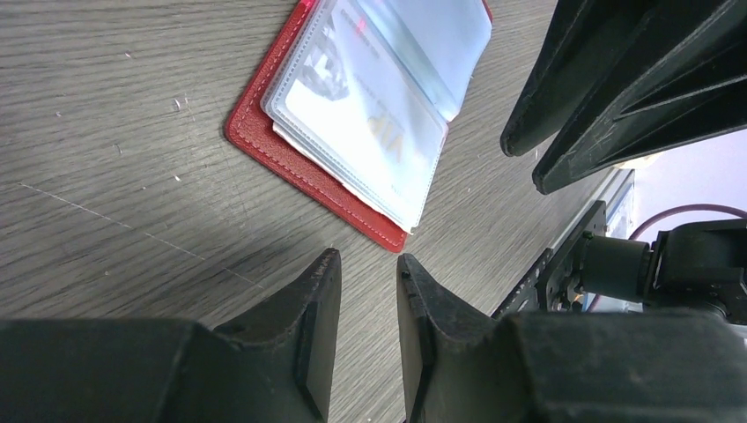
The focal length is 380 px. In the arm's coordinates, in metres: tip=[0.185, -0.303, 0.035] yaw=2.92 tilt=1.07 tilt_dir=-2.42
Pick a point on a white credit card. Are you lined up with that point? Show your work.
White credit card: pixel (361, 123)
Going straight down, the gripper lands at: (329, 252)
Error right in the picture ≈ 0.006 m
Error up in the picture ≈ 0.054 m
Picture right, in the arm's axes = (cos(yaw), sin(yaw)) = (cos(2.92), sin(2.92)) = (-0.976, 0.220)
Picture up, in the arm's axes = (-sin(yaw), cos(yaw)) = (-0.220, -0.976)
Move = error right * picture right + error up * picture up = 0.006 * (-0.976, 0.220) + 0.054 * (-0.220, -0.976) = (-0.018, -0.051) m
Goal = tip + move = (0.185, -0.303) + (-0.018, -0.051) = (0.167, -0.354) m
Length of the move = sqrt((-0.018)^2 + (-0.051)^2) = 0.054 m
Lined up (within 0.02 m)? 0.054 >= 0.02, so no
